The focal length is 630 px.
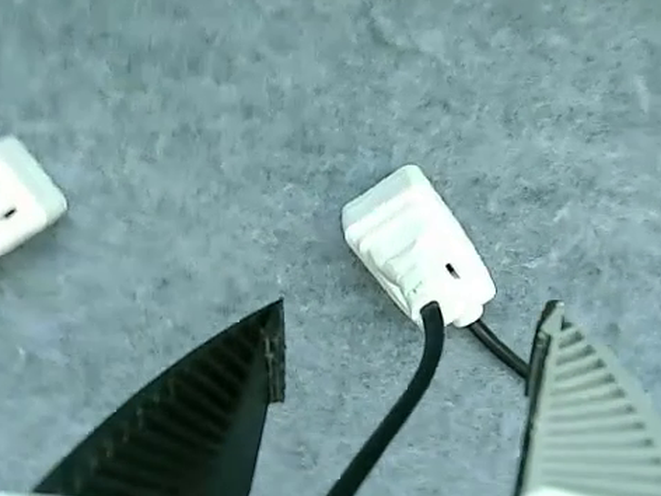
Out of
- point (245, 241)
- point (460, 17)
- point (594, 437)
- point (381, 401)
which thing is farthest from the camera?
point (381, 401)

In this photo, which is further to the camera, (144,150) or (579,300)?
(579,300)

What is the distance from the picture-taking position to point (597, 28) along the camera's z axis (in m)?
0.191

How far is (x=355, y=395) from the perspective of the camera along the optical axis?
0.771ft

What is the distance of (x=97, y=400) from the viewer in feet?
0.765

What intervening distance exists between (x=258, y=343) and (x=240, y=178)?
95 mm

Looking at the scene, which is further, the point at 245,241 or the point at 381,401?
the point at 381,401

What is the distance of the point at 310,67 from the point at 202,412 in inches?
4.88

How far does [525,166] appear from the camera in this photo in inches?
8.06

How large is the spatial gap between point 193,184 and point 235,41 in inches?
1.85

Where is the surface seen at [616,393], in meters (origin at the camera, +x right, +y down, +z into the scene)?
(0.045, 0.023, 0.101)

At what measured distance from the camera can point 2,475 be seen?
0.243m

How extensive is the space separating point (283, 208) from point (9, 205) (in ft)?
0.271

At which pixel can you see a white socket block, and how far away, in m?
[420,247], 0.191 m

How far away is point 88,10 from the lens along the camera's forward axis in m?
0.185

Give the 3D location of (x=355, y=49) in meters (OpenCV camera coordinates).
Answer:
(0.007, -0.060, 0.190)

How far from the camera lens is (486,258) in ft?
0.709

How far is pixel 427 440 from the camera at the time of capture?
0.242 m
